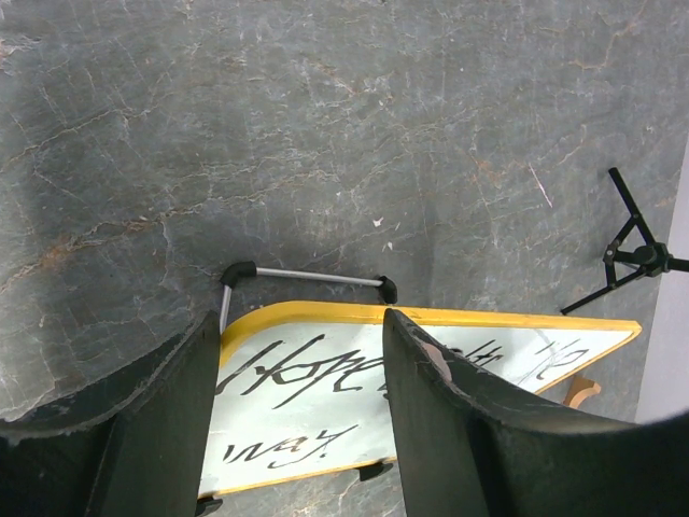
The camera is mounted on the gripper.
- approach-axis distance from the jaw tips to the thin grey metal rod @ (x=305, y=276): 127 mm.
